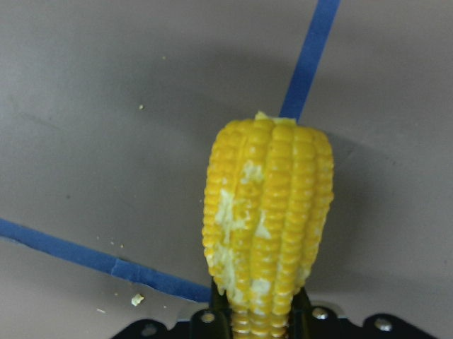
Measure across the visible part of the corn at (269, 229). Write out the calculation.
True span ≈ 4.4 cm
Edge pixels: (204, 215), (319, 241)
Span in pixels = √((319 − 204)² + (241 − 215)²) = 118 px
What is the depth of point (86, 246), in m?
0.168
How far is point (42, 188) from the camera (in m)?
0.166
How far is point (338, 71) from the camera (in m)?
0.158
